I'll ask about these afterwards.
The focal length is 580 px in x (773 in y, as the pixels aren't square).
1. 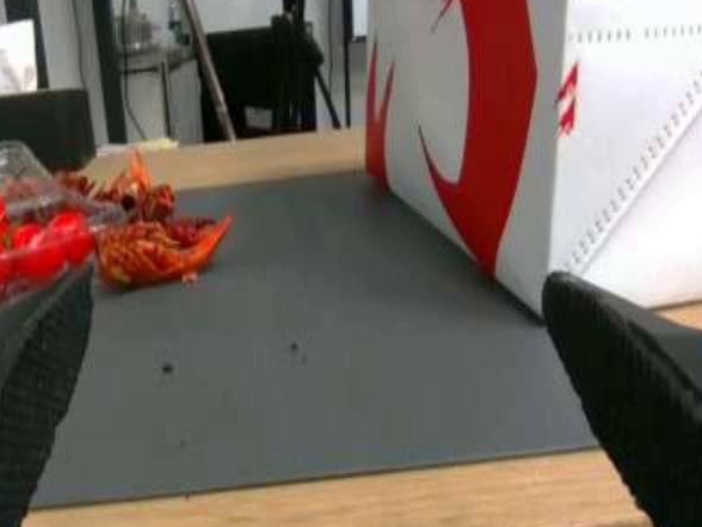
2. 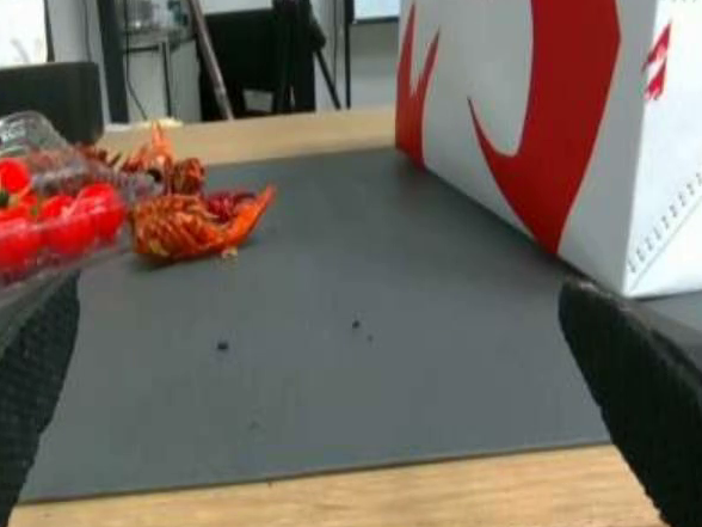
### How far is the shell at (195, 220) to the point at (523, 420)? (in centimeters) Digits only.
20.8

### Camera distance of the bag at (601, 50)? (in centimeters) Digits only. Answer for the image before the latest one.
26.4

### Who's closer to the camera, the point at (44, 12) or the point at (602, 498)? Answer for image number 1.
point at (602, 498)

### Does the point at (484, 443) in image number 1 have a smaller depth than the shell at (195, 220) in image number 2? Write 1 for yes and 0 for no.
1

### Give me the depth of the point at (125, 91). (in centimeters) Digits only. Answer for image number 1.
169.5

